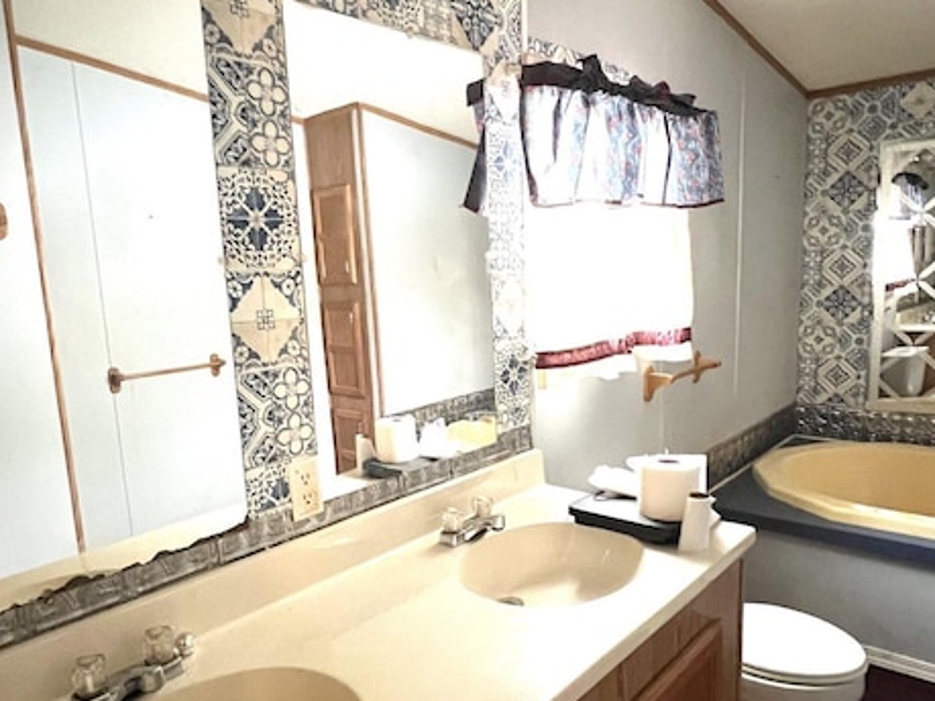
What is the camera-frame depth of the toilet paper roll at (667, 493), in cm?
135.6
